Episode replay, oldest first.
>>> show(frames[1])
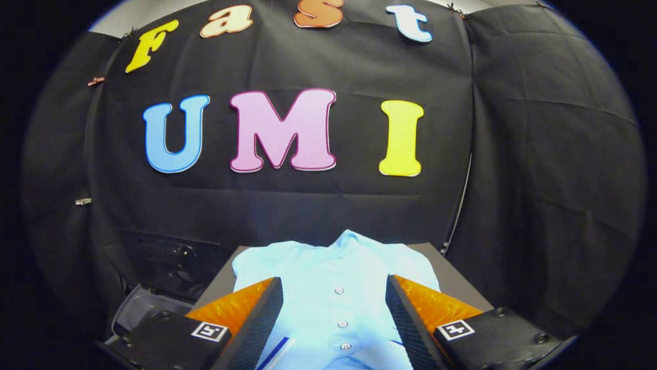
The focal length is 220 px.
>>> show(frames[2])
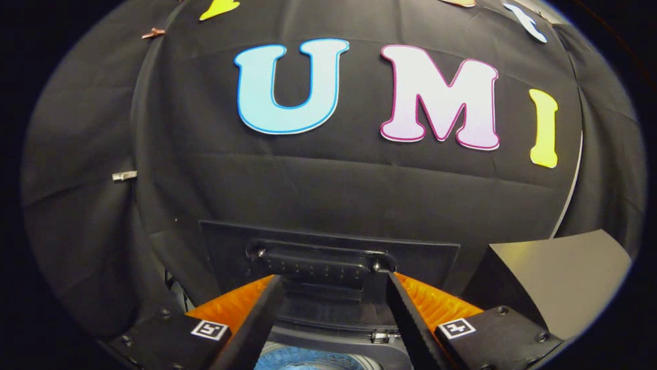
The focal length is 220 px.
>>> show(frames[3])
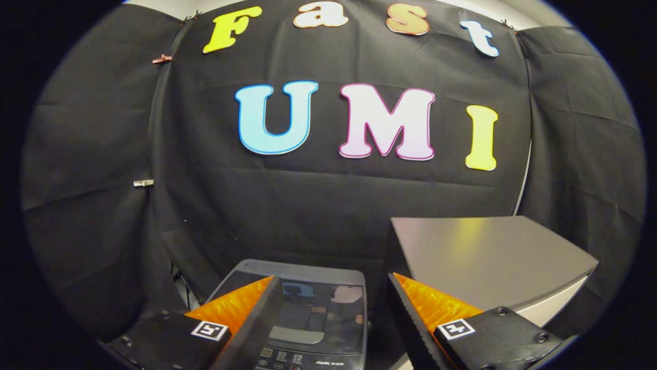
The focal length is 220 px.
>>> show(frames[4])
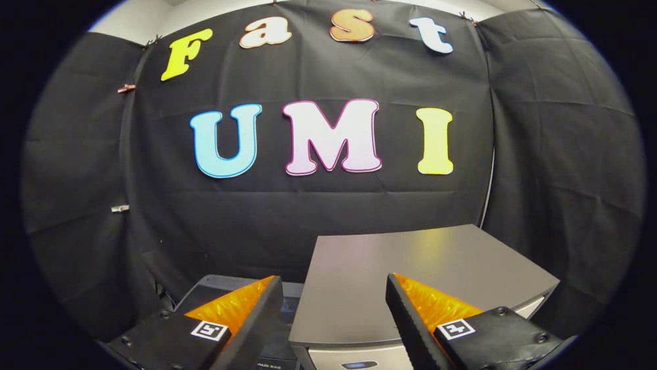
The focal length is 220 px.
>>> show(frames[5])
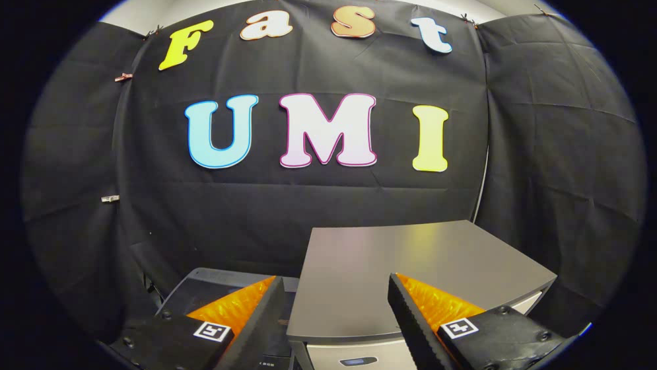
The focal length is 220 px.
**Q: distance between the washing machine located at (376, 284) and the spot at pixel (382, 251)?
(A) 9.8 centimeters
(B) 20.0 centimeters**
(A) 9.8 centimeters

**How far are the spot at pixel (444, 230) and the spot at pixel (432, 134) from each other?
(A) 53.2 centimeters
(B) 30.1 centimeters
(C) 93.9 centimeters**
(A) 53.2 centimeters

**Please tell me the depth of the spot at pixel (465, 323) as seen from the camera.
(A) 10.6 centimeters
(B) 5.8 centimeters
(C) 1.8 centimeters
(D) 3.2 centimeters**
(B) 5.8 centimeters

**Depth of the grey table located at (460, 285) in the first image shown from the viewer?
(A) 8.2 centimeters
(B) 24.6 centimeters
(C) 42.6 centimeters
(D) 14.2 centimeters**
(B) 24.6 centimeters

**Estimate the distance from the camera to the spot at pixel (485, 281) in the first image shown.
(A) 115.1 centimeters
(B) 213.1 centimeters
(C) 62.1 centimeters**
(C) 62.1 centimeters

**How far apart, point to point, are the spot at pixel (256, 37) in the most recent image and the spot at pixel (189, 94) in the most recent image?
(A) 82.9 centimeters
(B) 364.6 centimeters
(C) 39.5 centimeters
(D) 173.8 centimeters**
(C) 39.5 centimeters

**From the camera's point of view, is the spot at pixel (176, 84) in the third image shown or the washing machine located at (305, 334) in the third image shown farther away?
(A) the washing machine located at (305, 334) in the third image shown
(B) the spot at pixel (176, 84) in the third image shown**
(B) the spot at pixel (176, 84) in the third image shown

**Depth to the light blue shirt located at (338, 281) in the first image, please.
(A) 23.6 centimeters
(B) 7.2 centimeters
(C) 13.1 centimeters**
(A) 23.6 centimeters

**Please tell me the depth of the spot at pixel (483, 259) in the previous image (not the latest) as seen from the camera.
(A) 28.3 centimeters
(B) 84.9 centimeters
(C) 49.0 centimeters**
(A) 28.3 centimeters

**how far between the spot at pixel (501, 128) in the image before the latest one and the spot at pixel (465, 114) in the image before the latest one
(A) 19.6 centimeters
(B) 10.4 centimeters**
(A) 19.6 centimeters

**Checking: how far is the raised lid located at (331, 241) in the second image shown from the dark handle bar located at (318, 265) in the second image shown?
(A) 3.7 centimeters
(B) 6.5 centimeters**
(A) 3.7 centimeters

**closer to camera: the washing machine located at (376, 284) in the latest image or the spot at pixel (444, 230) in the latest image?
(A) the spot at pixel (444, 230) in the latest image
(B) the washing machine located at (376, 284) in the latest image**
(B) the washing machine located at (376, 284) in the latest image

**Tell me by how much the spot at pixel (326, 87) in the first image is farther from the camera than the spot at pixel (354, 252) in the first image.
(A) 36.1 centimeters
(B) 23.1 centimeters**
(A) 36.1 centimeters

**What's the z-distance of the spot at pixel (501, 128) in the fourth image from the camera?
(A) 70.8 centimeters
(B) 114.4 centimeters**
(A) 70.8 centimeters

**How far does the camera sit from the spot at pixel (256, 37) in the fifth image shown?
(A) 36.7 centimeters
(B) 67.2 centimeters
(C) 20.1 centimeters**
(B) 67.2 centimeters

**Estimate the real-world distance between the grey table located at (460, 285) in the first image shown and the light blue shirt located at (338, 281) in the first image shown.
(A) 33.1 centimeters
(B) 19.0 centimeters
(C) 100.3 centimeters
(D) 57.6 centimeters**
(B) 19.0 centimeters

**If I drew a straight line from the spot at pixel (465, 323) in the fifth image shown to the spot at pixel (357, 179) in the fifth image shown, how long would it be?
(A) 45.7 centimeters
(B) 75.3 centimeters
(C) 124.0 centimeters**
(B) 75.3 centimeters

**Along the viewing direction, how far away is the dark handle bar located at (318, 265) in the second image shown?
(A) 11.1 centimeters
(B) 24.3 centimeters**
(B) 24.3 centimeters

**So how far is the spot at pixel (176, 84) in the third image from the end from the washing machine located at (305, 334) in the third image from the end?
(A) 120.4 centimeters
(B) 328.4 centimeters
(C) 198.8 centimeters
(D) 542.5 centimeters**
(A) 120.4 centimeters

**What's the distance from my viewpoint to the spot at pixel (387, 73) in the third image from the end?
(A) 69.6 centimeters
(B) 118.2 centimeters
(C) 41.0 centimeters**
(A) 69.6 centimeters

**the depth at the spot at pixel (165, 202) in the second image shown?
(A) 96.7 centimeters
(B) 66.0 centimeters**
(B) 66.0 centimeters

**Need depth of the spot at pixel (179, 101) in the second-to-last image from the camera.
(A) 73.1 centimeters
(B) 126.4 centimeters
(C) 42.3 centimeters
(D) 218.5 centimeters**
(A) 73.1 centimeters

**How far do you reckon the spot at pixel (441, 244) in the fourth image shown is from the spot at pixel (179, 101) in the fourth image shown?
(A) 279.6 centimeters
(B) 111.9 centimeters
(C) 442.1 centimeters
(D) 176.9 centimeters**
(B) 111.9 centimeters

